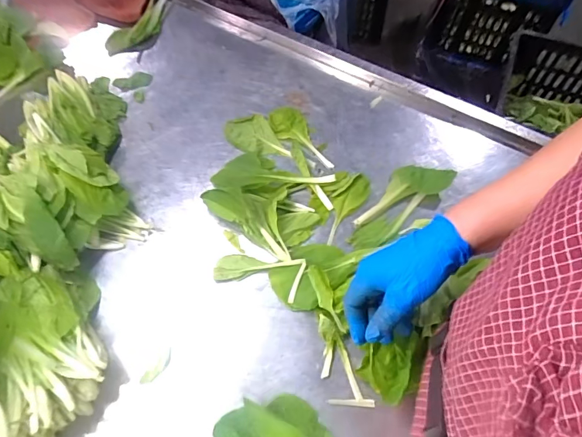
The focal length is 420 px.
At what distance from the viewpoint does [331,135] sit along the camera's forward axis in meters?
0.61

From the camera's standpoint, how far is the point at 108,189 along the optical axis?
21.01 inches

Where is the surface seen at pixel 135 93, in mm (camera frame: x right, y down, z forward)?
(-236, -189, 637)

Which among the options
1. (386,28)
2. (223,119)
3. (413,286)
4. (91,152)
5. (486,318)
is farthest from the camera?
(386,28)

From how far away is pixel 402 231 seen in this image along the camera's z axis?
551 mm

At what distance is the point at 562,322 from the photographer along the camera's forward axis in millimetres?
196

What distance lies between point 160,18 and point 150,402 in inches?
22.14

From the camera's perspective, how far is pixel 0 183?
1.648 ft

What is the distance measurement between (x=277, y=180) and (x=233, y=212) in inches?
3.05

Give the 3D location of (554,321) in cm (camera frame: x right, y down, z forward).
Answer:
(12.6, 5.0, 20.2)

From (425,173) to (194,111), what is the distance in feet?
1.14

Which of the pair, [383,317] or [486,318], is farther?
[383,317]

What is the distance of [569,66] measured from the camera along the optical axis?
39.79 inches

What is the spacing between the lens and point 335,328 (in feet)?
1.59

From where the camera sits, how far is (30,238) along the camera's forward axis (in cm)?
48.4

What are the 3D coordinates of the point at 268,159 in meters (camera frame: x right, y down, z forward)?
(-0.032, -0.084, 0.595)

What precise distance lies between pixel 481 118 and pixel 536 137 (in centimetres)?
7.7

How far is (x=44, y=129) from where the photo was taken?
1.775 feet

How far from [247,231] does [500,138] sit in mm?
382

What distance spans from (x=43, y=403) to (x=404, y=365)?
366mm

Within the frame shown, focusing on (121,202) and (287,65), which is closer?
(121,202)

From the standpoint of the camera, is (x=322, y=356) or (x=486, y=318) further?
(x=322, y=356)

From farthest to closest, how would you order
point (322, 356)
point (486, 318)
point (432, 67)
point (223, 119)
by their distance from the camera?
point (432, 67)
point (223, 119)
point (322, 356)
point (486, 318)
